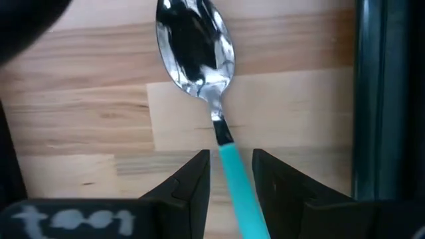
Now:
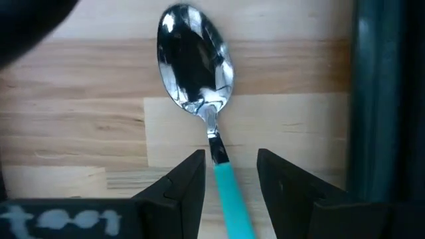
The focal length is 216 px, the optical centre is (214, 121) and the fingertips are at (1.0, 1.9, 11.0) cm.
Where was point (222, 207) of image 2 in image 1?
[229, 189]
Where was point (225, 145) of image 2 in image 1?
[230, 126]
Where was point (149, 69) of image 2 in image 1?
[150, 54]
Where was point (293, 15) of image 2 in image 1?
out of view
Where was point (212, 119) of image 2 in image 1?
[215, 101]
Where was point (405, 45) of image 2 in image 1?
[412, 11]
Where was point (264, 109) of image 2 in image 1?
[267, 88]
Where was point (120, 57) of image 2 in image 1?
[121, 43]
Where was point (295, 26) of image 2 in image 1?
[297, 1]
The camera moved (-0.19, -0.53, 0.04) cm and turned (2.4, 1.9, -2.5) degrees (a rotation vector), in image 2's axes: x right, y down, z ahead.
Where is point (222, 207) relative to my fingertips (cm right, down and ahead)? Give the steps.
In image 1: (229, 189)
Lens distortion: small
Corrected for the turn = (229, 189) rotated by (-2.4, -1.9, 2.5) degrees = (219, 199)
Disparity in y = 199 - 207 = -8 px, too small to triangulate
Depth ≈ 12.8 cm
Right of the camera = (x - centre x) * depth / focal length = (222 - 214) * 12.8 / 216 = 0.5 cm
Down from the camera = (y - centre y) * depth / focal length = (207 - 121) * 12.8 / 216 = 5.1 cm
From the fingertips = (right, down, depth) - fingertips = (0.5, 5.1, 12.8) - (1.0, 1.9, 11.0) = (-0.5, 3.2, 1.8) cm
Between the fingers? no
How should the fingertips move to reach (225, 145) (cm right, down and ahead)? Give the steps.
In image 1: (230, 126)
Lens distortion: small
Corrected for the turn = (230, 126) rotated by (-2.4, -1.9, 2.5) degrees = (222, 136)
Disparity in y = 136 - 145 = -9 px, too small to triangulate
Depth ≈ 13.1 cm
Right of the camera = (x - centre x) * depth / focal length = (225 - 214) * 13.1 / 216 = 0.7 cm
Down from the camera = (y - centre y) * depth / focal length = (145 - 121) * 13.1 / 216 = 1.5 cm
From the fingertips = (right, down, depth) - fingertips = (0.7, 1.5, 13.1) - (1.0, 1.9, 11.0) = (-0.3, -0.4, 2.1) cm
Between the fingers? no
